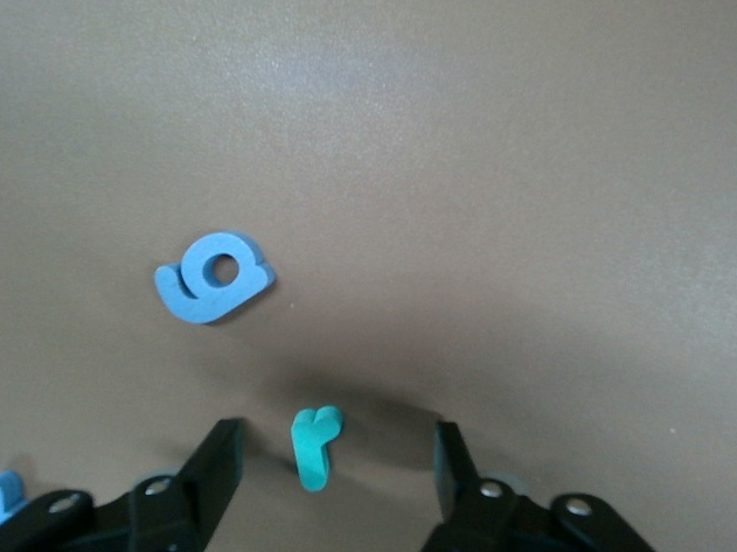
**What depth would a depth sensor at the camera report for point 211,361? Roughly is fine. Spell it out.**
Fifteen centimetres

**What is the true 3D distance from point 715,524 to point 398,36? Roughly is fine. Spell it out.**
Twenty centimetres

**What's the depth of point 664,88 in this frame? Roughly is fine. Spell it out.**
Fourteen centimetres

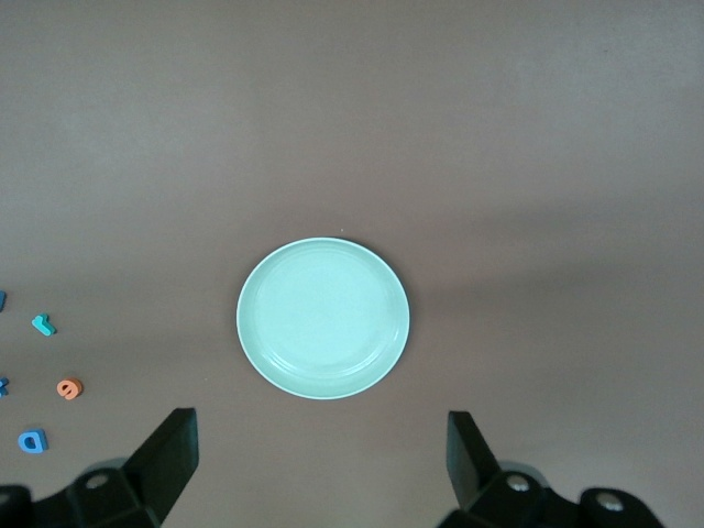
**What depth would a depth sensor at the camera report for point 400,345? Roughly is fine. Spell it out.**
Forty-nine centimetres

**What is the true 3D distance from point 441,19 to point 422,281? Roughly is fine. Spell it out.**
Twenty-eight centimetres

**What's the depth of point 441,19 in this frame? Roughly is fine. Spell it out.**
Forty-three centimetres

